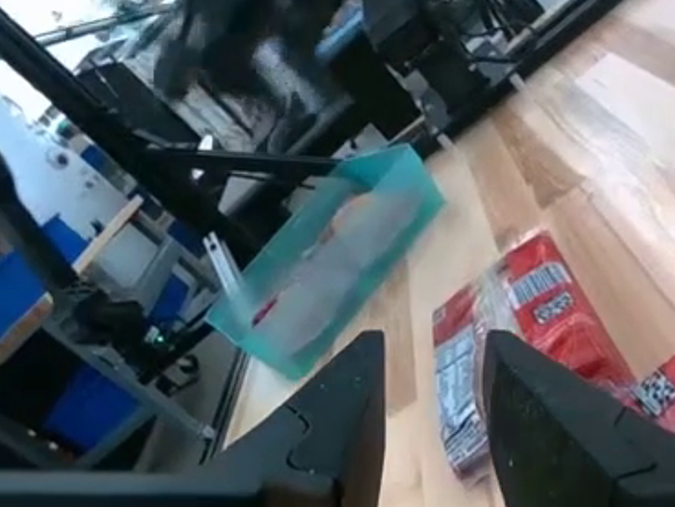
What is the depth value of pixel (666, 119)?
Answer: About 16.2 inches.
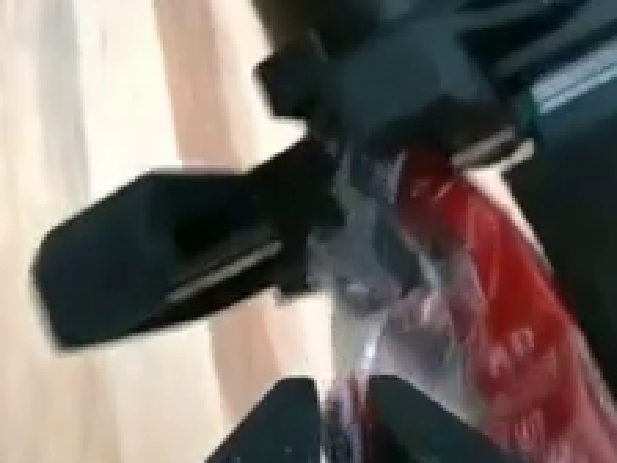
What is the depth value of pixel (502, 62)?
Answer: About 6.2 inches.
